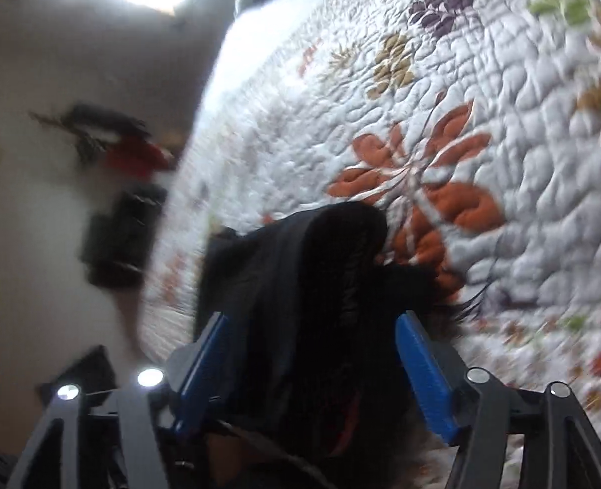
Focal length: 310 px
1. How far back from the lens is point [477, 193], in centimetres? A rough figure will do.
15
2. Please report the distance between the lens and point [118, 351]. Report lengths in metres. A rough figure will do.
2.11
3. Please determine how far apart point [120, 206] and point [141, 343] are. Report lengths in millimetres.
1473
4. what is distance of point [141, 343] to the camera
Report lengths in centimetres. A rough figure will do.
90
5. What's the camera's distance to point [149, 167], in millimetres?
2353
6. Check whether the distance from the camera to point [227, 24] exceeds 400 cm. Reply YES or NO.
NO
